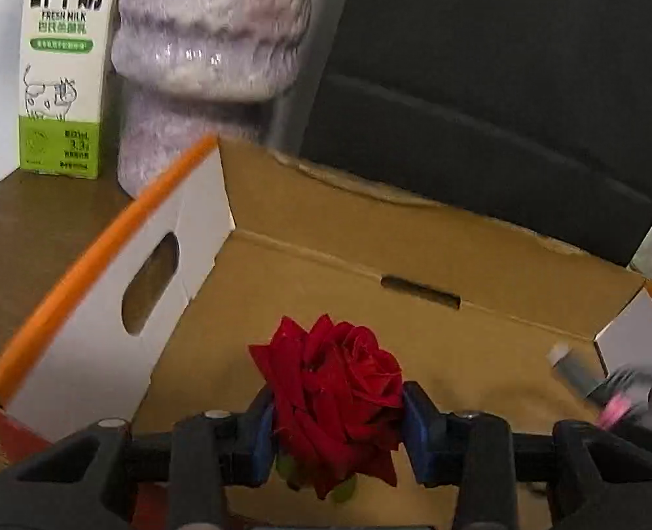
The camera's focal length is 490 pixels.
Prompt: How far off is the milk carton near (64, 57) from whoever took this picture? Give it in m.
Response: About 0.295 metres.

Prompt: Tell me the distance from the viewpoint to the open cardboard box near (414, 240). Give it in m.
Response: About 0.322 metres.

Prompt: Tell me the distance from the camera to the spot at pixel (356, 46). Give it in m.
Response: About 0.272 metres.

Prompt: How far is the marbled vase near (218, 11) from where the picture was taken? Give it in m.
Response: About 0.250 metres.

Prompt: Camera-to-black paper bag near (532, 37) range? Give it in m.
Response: About 0.258 metres.

